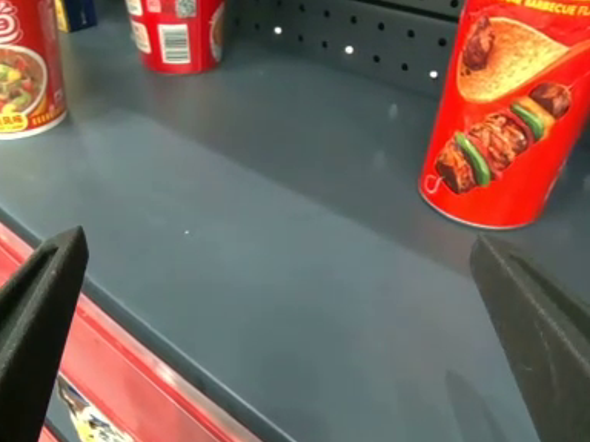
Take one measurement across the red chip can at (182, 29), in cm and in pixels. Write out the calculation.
Actual size ~ 6.7 cm
Edges: (132, 29), (223, 29)
Apparent size = 223 - 132 = 91 px
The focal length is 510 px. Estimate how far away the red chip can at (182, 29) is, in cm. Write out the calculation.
Distance from the camera = focal length * actual size / apparent size = 510 * 6.7 / 91 = 37.5 cm
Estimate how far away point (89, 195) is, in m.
0.263
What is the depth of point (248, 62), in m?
0.378
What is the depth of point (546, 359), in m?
0.094
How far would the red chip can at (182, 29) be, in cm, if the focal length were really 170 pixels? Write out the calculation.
Distance from the camera = focal length * actual size / apparent size = 170 * 6.7 / 91 = 12.5 cm
